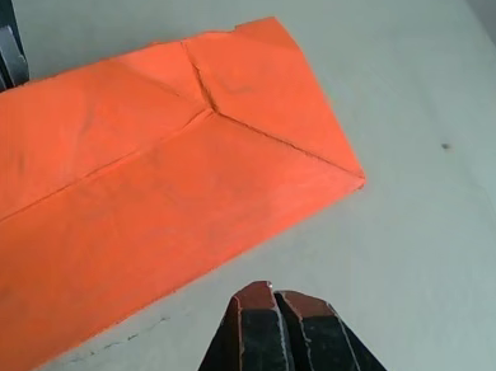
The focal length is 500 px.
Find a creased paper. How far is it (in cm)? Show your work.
Location: (89, 234)
Endpoints: (59, 74), (171, 292)
Size in pixels = sqrt((171 - 59)**2 + (292 - 74)**2) = 245 px
True size ~ 7.9 cm
Depth = focal length * true size / size in pixels = 500 * 7.9 / 245 = 16.1 cm
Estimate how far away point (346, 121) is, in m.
0.203
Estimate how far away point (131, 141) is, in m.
0.163
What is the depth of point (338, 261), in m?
0.173
